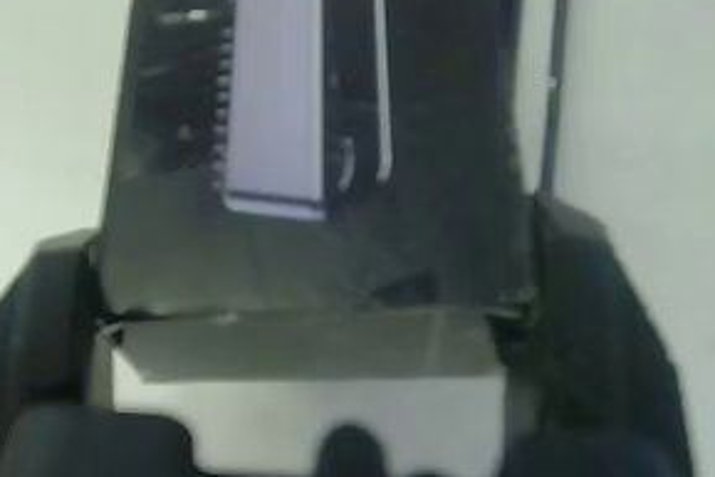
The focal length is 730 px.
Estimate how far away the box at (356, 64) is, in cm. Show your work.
True size ≈ 5.1 cm
Edge pixels: (121, 85), (501, 52)
Size in pixels = √((501 - 121)² + (85 - 52)²) = 381 px
Depth = focal length × true size / size in pixels = 730 × 5.1 / 381 = 9.8 cm
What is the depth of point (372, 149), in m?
0.092
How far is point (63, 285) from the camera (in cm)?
8.5
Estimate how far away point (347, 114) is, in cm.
9.5
